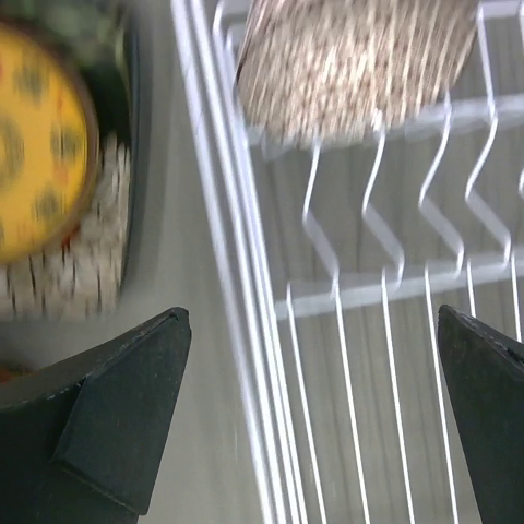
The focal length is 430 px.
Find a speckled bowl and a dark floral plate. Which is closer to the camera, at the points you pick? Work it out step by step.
Speckled bowl: pixel (352, 60), depth ≈ 23.1 cm
Dark floral plate: pixel (52, 289), depth ≈ 26.1 cm
Compare the depths: 23.1 < 26.1
Answer: speckled bowl
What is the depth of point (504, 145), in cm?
29.5
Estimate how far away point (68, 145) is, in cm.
25.8
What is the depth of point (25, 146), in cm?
26.0
